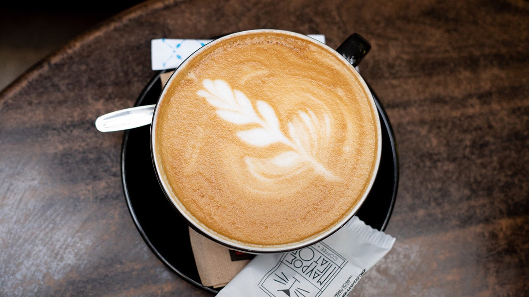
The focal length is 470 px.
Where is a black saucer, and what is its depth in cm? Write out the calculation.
Pixel: (172, 223)
Endpoints: (125, 197), (396, 185)
Span in the image = √((396 − 125)² + (197 − 185)²) = 271 px
Real span ≈ 14.7 cm
Distance from the camera = focal length × real span / span in the image = 470 × 14.7 / 271 = 25.5 cm
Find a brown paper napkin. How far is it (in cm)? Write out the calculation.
Pixel: (216, 260)
Endpoints: (189, 238), (235, 275)
Span in the image = √((235 − 189)² + (275 − 238)²) = 59 px
Real span ≈ 3.1 cm
Distance from the camera = focal length × real span / span in the image = 470 × 3.1 / 59 = 24.7 cm
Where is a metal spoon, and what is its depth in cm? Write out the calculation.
Pixel: (125, 119)
Endpoints: (95, 126), (153, 112)
Span in the image = √((153 − 95)² + (126 − 112)²) = 60 px
Real span ≈ 3.2 cm
Distance from the camera = focal length × real span / span in the image = 470 × 3.2 / 60 = 25.1 cm
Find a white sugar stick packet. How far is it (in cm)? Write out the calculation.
Pixel: (182, 50)
Endpoints: (150, 55), (323, 36)
Span in the image = √((323 − 150)² + (55 − 36)²) = 174 px
Real span ≈ 10.1 cm
Distance from the camera = focal length × real span / span in the image = 470 × 10.1 / 174 = 27.3 cm
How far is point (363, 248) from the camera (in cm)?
24.7
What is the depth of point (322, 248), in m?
0.25
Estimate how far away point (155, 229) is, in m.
0.25
